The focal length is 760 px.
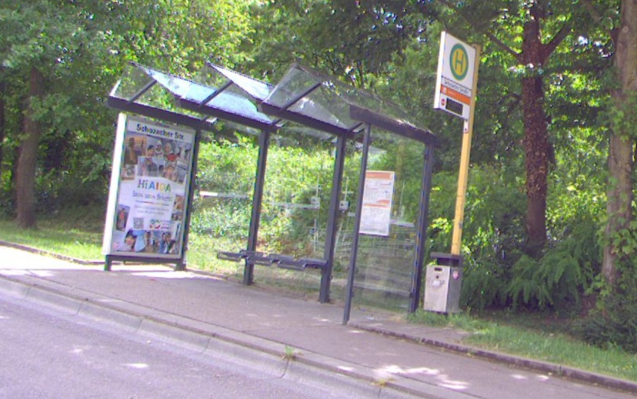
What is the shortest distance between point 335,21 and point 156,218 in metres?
4.32

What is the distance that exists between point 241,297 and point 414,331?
9.47 ft

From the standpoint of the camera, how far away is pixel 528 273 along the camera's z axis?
11.5m

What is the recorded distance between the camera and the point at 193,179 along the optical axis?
12771 millimetres

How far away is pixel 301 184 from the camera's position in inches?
758

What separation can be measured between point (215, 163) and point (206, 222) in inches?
97.2

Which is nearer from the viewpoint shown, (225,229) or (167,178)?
(167,178)

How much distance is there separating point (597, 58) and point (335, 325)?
7.71 m

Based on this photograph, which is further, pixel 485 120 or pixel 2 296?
pixel 485 120

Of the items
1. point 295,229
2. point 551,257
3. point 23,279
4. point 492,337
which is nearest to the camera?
point 492,337

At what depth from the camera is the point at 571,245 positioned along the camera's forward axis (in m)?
11.8

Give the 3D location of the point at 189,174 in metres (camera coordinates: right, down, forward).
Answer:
(-1.97, -0.38, 12.73)

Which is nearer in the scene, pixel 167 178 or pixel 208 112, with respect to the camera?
pixel 208 112

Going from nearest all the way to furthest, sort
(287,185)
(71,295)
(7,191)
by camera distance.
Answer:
(71,295) → (287,185) → (7,191)

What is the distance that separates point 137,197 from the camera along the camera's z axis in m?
12.0

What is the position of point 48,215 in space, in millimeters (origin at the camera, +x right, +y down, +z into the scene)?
(-6927, 403, 21793)

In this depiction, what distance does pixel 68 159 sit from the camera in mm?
25734

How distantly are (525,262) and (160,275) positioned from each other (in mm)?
5553

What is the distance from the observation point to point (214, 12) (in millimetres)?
23320

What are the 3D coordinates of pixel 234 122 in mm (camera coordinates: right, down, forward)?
(-1143, -1057, 11328)

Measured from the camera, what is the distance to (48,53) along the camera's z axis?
14882 millimetres

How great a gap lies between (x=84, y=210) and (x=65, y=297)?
1349 cm

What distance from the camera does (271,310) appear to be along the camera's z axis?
374 inches
